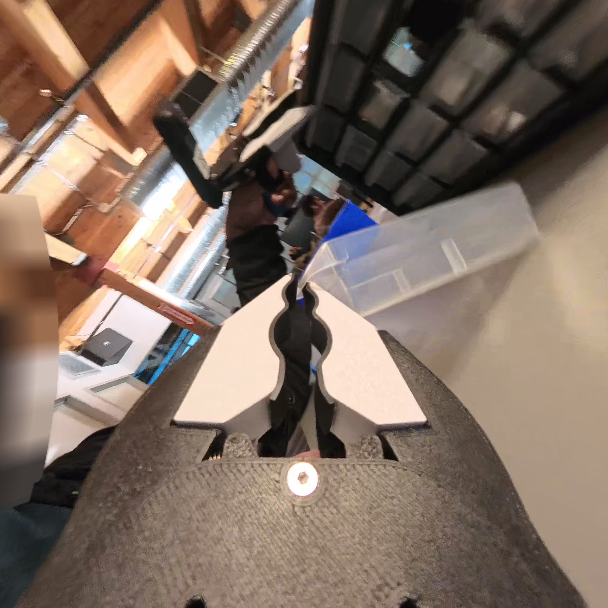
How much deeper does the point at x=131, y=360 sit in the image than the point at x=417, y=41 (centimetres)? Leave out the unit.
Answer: 386.6
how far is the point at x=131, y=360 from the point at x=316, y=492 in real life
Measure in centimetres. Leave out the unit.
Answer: 494.1
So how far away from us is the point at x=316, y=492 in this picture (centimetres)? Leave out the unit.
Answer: 4.9
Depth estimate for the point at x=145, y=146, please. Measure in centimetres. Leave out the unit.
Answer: 312.8
